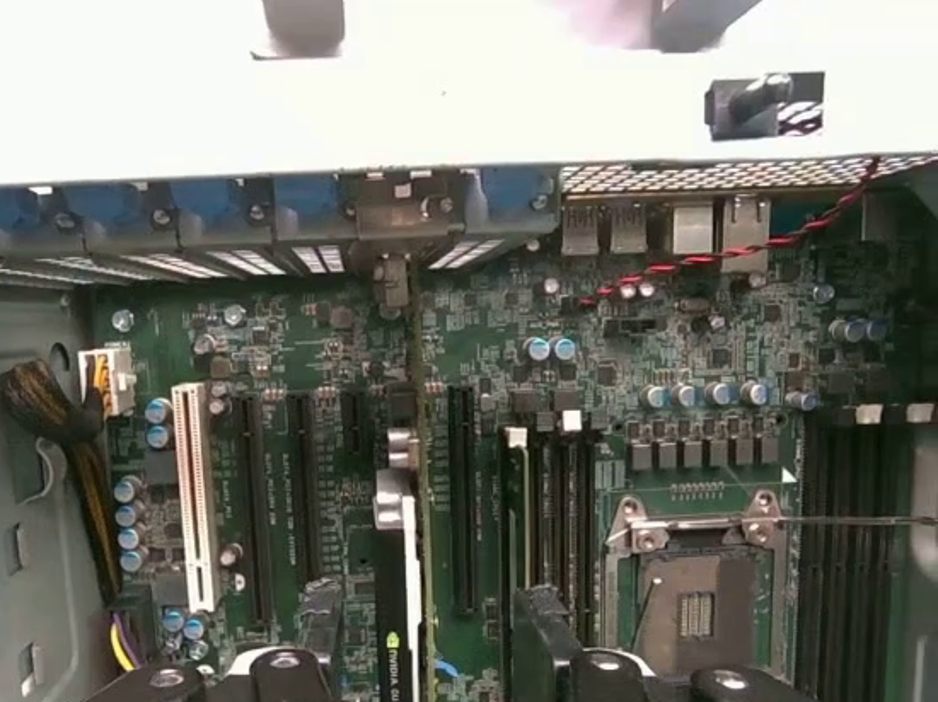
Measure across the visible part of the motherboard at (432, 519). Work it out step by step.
True size ≈ 27.7 cm
Opposite edges: (123, 551), (819, 480)
Apparent size = sqrt((819 - 123)^2 + (551 - 480)^2) = 700 px
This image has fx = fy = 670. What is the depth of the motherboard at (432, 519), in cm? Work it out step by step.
Distance from the camera = focal length * true size / apparent size = 670 * 27.7 / 700 = 26.5 cm
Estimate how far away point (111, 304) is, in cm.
25.1
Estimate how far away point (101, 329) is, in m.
0.25
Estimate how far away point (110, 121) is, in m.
0.10
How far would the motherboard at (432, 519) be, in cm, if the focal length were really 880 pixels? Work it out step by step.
Distance from the camera = focal length * true size / apparent size = 880 * 27.7 / 700 = 34.8 cm
